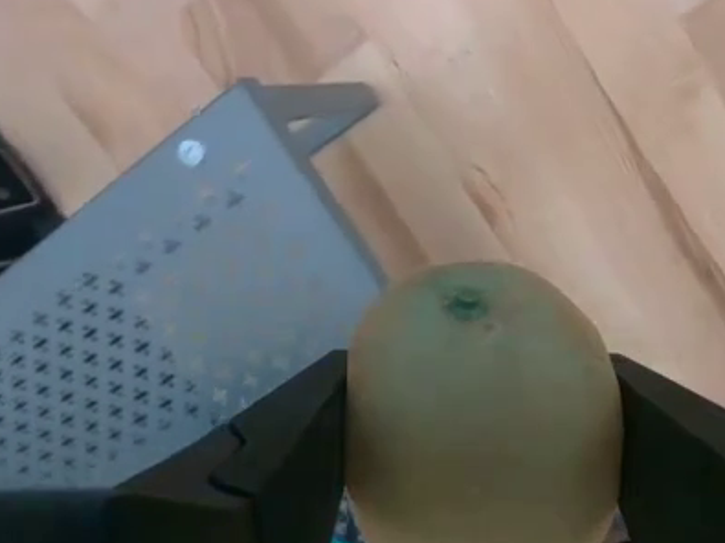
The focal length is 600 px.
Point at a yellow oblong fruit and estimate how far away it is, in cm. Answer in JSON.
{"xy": [481, 408], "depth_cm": 8.2}
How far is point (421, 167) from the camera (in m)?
0.347
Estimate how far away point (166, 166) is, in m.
0.206
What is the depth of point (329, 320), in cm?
20.9
